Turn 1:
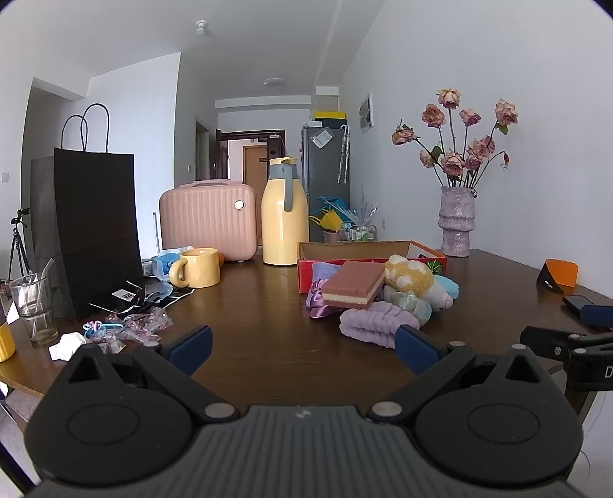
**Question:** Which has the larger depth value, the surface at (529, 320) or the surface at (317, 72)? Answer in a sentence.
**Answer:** I think the surface at (317, 72).

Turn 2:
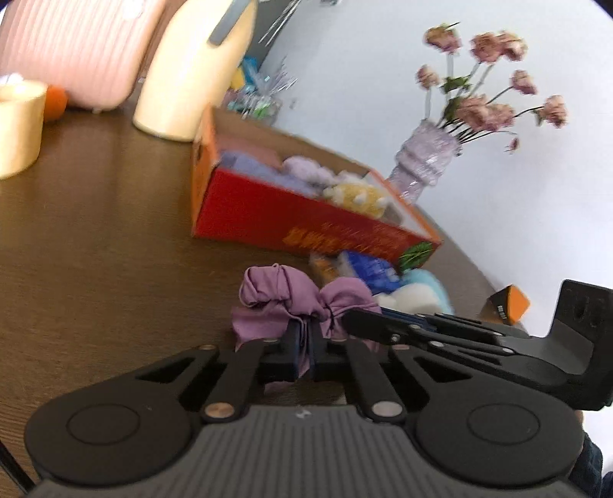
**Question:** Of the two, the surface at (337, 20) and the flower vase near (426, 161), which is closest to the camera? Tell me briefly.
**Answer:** the flower vase near (426, 161)

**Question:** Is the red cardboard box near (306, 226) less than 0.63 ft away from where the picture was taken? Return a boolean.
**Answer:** false

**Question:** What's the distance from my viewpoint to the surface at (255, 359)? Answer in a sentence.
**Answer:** Its depth is about 0.3 ft.

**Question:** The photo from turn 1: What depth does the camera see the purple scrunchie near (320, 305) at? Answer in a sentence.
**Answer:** The camera is 1.5 ft from the purple scrunchie near (320, 305).

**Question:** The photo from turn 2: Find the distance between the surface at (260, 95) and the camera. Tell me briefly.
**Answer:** About 6.2 ft.

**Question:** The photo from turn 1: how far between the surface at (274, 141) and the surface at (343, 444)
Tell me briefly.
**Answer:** Best guess: 17.2 ft.

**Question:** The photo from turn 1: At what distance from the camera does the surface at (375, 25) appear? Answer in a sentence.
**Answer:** The depth is 6.0 ft.

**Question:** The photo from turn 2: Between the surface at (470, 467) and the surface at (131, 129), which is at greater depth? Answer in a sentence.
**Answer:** That would be the surface at (131, 129).

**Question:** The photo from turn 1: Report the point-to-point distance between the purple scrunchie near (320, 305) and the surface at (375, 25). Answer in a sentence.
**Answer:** They're about 8.5 ft apart.

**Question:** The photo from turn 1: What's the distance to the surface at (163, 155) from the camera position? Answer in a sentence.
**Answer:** It's about 8.7 ft away.

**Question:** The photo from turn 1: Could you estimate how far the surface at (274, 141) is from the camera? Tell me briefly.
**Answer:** Roughly 15.8 ft.

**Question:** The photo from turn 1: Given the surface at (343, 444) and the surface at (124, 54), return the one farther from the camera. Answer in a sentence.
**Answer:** The surface at (124, 54) is farther.

